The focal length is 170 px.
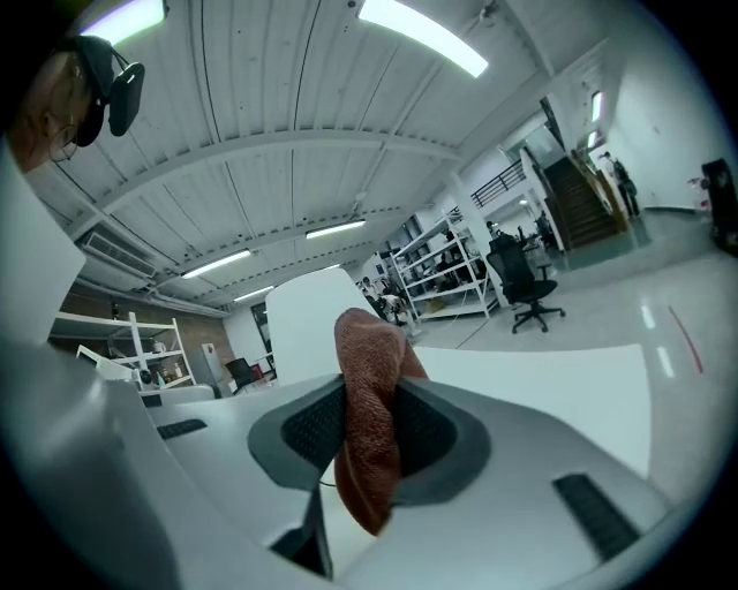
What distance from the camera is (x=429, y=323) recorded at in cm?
385.0

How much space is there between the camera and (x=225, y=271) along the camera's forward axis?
131.75 inches

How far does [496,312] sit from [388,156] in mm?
3059

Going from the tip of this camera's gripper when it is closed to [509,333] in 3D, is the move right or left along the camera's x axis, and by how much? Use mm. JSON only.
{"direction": "right", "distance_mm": 1738}

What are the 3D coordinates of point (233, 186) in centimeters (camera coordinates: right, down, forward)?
(-165.3, -125.9, 161.0)

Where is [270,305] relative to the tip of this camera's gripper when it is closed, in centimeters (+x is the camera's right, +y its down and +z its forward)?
(-14.4, -2.8, 13.8)

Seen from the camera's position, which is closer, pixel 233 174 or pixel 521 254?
pixel 233 174

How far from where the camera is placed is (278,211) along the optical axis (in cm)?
249.9

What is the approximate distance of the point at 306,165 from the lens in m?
1.879

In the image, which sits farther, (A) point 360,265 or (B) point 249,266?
(A) point 360,265

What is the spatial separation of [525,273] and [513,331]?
0.735 metres

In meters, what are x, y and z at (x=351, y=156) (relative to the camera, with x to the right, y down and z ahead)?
(-0.252, -1.810, 2.017)

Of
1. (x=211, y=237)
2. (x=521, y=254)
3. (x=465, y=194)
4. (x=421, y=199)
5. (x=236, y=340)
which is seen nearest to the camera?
(x=521, y=254)

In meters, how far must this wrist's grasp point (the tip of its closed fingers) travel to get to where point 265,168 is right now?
2.464

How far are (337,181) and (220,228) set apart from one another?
1982mm

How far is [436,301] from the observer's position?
153.92 inches

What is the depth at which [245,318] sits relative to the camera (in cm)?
465.0

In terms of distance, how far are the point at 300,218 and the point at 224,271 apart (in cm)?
228.0

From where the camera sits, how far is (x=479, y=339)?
209.4cm

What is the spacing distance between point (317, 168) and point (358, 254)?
3262mm

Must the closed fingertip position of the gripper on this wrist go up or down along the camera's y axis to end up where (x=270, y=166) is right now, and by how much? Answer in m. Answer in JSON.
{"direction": "up", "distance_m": 1.513}

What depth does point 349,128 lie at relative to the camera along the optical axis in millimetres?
1552

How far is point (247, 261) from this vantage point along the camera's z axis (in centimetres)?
344.2

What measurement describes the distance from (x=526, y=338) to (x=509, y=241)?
1234 mm

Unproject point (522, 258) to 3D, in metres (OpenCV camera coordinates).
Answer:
(1.948, -0.393, 1.780)

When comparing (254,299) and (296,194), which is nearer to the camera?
(296,194)

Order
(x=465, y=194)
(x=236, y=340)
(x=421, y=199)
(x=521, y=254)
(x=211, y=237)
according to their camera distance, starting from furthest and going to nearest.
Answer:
1. (x=236, y=340)
2. (x=421, y=199)
3. (x=465, y=194)
4. (x=211, y=237)
5. (x=521, y=254)
